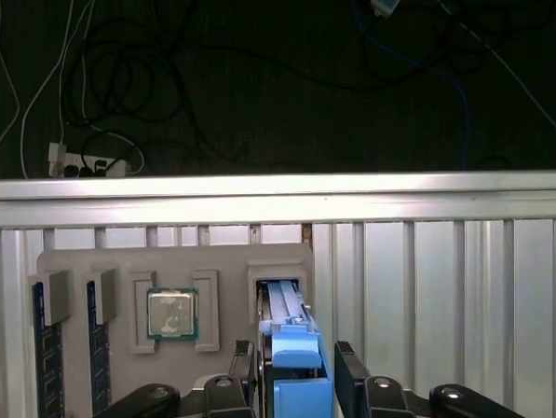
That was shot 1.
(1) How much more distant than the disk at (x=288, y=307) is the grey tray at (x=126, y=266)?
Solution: ~4 in.
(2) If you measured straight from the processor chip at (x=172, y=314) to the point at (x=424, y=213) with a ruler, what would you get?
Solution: ~8 in.
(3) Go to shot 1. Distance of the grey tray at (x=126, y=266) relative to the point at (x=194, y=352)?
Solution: ~3 in.
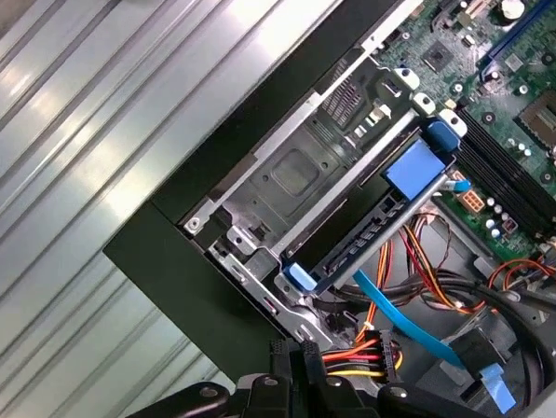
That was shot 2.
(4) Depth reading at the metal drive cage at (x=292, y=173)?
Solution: ~14 in.
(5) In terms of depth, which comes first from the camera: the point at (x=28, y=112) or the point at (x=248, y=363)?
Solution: The point at (x=248, y=363).
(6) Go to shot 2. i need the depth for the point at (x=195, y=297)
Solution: ~7 in.
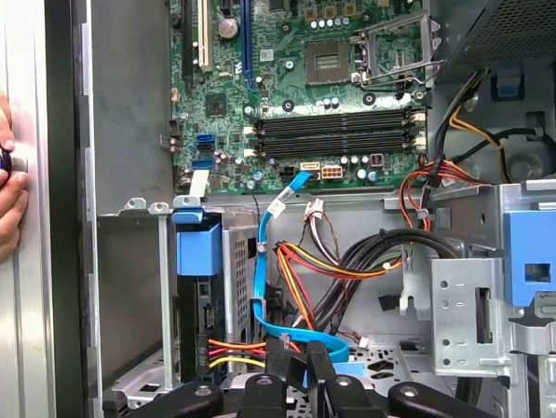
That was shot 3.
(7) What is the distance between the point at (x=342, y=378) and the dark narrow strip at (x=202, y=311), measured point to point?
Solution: ~5 in.
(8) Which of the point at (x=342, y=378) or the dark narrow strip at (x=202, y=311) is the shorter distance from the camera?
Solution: The point at (x=342, y=378).
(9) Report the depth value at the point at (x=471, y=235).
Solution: ~9 in.
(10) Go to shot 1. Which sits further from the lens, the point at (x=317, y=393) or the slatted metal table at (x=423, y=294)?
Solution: The slatted metal table at (x=423, y=294).
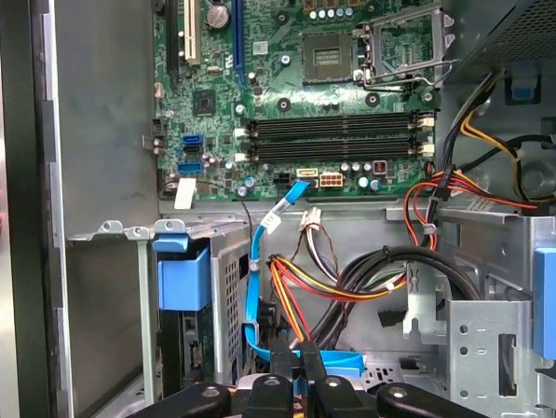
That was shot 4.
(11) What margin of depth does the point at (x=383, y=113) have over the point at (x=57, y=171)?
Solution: ~5 in.
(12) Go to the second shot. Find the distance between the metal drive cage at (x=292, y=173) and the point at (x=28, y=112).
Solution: ~10 in.
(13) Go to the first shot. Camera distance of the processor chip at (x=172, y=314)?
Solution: ~10 in.
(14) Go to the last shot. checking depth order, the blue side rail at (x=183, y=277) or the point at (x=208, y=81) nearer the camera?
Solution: The blue side rail at (x=183, y=277).
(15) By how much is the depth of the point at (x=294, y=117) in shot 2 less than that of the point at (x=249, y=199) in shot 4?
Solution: 6 in.
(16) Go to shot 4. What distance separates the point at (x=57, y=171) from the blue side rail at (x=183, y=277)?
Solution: ~3 in.
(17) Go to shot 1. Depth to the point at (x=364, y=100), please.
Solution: ~44 in.
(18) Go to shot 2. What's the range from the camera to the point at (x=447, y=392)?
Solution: ~12 in.
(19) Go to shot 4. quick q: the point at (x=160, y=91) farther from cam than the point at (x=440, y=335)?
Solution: Yep.
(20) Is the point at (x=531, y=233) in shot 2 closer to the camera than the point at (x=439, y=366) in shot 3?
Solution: Nope.
